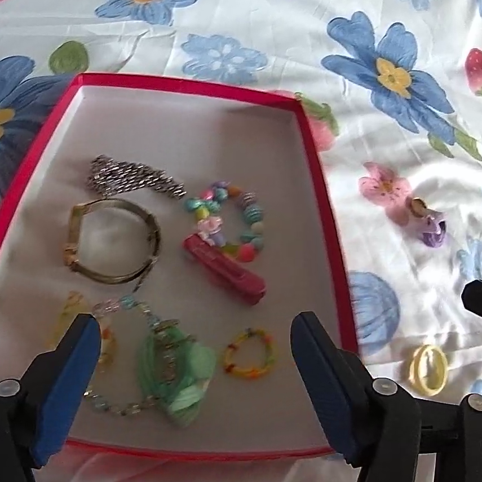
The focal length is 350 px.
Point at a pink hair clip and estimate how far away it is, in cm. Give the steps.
Pixel: (226, 272)
Endpoints: (183, 240), (262, 297)
Apparent size = √((262 − 183)² + (297 − 240)²) = 97 px
Real size ≈ 6.1 cm
Distance from the camera = focal length × real size ÷ apparent size = 350 × 6.1 ÷ 97 = 22.0 cm
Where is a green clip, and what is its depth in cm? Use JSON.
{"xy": [176, 373], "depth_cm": 16.5}
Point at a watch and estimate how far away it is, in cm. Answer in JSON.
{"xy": [113, 240], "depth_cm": 22.0}
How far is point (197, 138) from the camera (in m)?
0.290
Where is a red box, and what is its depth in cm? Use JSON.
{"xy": [325, 203], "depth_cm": 23.4}
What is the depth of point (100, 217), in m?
0.229
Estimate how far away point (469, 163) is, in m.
0.418
